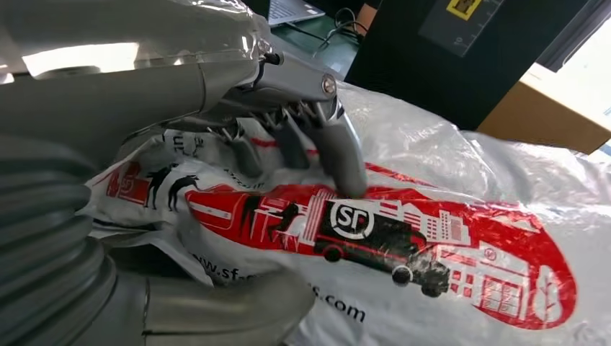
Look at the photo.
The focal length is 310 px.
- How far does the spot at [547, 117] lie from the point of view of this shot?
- I'd say 35.9 cm.
